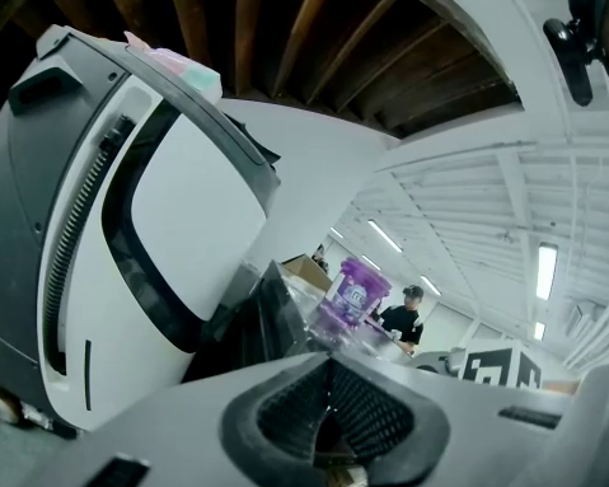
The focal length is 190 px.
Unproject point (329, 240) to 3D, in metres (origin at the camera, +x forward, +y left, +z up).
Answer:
(5.890, -0.782, 0.085)

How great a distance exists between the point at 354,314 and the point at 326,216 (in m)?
1.489

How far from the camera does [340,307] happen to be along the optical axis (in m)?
0.486

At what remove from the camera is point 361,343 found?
38.8 cm

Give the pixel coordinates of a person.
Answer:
(408, 310)

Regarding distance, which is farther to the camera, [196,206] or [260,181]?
[260,181]

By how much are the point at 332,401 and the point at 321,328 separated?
0.242 m

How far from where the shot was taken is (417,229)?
3284 mm

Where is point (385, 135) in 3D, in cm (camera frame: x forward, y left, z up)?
(175.7, -81.6, 114.0)

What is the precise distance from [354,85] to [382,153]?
85.8 centimetres

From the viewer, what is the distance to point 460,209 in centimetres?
206.1

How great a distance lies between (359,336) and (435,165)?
89.63 inches

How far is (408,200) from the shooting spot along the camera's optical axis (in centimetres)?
274.0

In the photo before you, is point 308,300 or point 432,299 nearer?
point 308,300

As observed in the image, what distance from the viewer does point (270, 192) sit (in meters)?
0.427

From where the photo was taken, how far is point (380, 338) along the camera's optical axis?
1.926 feet

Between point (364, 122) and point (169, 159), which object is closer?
point (169, 159)

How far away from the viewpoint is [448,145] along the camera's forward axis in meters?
1.289

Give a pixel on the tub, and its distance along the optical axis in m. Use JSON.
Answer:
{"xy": [355, 294], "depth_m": 0.479}
